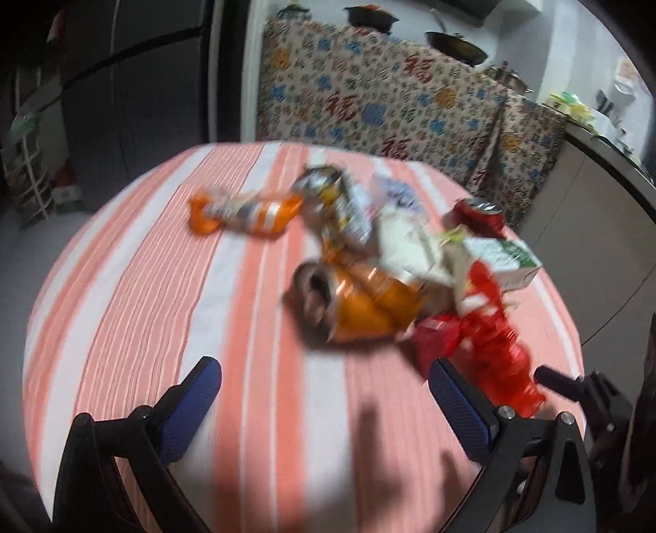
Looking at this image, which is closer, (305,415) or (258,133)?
(305,415)

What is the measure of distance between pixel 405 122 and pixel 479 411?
3.191 ft

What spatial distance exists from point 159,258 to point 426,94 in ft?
3.155

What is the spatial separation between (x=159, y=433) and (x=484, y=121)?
1.195 metres

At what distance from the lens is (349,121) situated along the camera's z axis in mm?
767

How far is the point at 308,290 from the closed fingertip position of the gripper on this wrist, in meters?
0.045

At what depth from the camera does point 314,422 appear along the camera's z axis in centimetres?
14.2

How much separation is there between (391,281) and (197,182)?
27.1cm

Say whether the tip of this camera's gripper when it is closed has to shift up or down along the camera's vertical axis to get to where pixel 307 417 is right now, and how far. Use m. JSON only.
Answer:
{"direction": "down", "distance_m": 0.051}

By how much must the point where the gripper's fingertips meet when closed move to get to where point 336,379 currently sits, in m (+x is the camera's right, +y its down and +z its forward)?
(0.009, 0.030, 0.030)

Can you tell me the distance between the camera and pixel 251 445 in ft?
0.415

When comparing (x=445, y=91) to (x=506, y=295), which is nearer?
(x=506, y=295)

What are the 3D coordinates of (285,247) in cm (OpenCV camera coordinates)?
(-3.4, -3.2, 21.9)

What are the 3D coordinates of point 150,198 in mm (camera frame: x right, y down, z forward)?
(-215, -104, 243)

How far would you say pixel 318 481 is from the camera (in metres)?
0.118

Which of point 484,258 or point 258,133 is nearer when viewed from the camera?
point 484,258

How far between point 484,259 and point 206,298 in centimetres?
25.5

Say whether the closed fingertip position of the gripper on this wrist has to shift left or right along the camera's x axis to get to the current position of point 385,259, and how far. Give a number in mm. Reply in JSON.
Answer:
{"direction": "right", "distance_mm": 47}

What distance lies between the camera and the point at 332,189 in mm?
231

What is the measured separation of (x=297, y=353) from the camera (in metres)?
0.164

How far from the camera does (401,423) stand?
14.6 cm

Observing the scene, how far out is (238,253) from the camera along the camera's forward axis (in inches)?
8.14

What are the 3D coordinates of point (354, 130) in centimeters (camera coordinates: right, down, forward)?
(10.9, -56.0, 79.3)

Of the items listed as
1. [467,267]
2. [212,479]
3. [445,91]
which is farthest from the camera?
[445,91]

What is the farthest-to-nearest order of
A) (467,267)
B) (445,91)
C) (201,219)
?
(445,91) → (201,219) → (467,267)

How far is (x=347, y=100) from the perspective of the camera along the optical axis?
0.702 meters

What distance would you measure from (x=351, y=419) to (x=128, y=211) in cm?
32.0
